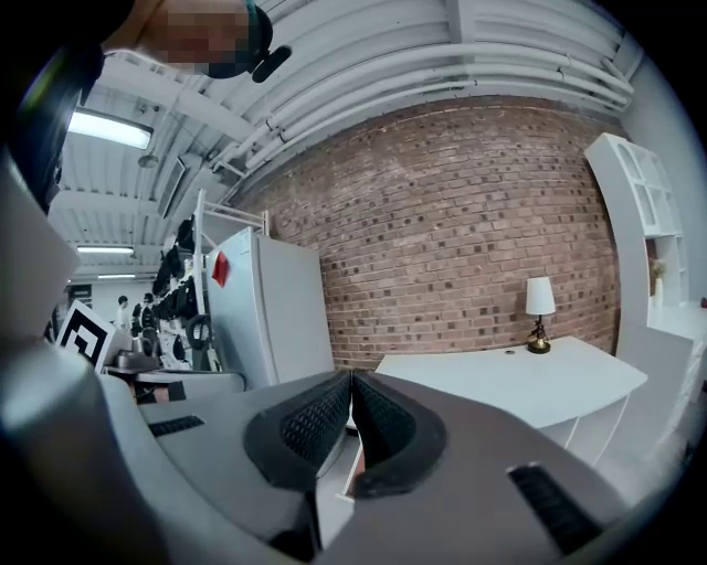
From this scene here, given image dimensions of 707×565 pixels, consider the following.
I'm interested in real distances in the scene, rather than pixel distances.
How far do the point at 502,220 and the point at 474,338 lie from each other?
699 mm

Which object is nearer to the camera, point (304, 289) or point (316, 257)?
point (304, 289)

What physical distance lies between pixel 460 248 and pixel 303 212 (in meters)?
1.148

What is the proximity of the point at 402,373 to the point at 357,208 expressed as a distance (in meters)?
1.037

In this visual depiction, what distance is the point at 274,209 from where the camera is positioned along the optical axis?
1374 millimetres

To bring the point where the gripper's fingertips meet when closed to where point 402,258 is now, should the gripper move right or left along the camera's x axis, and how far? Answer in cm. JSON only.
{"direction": "right", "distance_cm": 28.8}

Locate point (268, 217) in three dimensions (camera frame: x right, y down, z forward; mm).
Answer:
(-807, -606, 1397)

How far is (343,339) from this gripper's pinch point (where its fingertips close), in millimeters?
1091

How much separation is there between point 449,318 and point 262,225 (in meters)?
1.564

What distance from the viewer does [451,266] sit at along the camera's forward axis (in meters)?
0.866

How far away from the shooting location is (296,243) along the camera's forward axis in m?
1.272

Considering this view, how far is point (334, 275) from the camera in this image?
1.150 m

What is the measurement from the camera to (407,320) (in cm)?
96.8

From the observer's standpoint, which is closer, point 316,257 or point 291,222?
point 316,257

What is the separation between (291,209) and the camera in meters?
1.295

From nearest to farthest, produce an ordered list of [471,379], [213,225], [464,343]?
[471,379]
[464,343]
[213,225]

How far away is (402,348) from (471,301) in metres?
0.491

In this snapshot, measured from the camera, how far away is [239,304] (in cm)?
65.3

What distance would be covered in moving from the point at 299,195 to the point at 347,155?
502mm

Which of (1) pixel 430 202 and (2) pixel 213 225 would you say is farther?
(2) pixel 213 225

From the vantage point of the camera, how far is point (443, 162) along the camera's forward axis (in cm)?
84.1

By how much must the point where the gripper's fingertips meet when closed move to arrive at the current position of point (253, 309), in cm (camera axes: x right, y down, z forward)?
(-41.1, 5.7, 51.2)

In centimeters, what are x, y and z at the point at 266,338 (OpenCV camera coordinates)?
(-37.9, 23.8, 64.5)

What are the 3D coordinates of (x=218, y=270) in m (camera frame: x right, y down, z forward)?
(-0.681, -0.059, 0.689)

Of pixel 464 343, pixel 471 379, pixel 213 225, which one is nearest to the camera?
pixel 471 379

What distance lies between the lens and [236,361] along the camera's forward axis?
0.698 metres

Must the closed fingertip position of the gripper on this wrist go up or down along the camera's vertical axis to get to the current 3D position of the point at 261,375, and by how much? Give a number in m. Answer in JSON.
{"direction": "down", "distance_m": 0.360}
